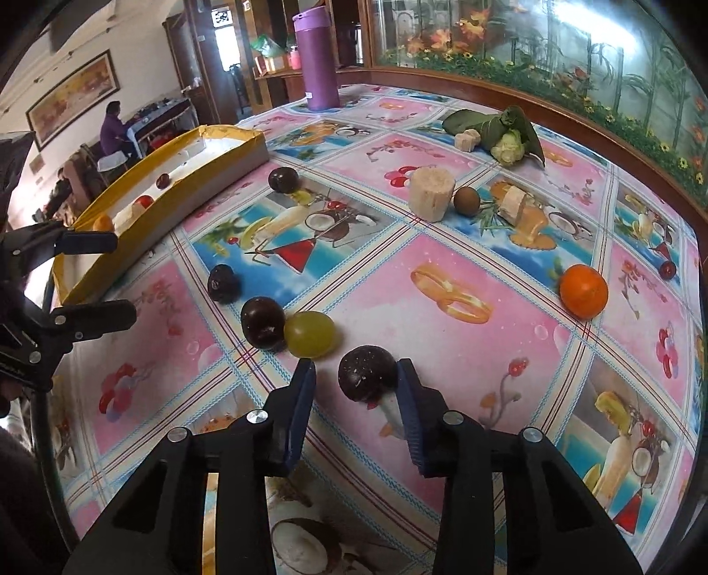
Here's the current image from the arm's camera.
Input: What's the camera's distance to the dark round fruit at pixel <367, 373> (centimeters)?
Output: Approximately 11.0 cm.
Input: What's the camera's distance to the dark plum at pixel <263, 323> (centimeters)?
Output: Approximately 12.6 cm.
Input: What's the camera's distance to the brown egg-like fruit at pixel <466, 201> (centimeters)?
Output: Approximately 17.9 cm.
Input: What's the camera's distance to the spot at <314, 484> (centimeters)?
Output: Approximately 9.8 cm.
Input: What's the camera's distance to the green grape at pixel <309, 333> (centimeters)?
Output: Approximately 12.4 cm.
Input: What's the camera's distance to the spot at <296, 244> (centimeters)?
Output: Approximately 18.8 cm.
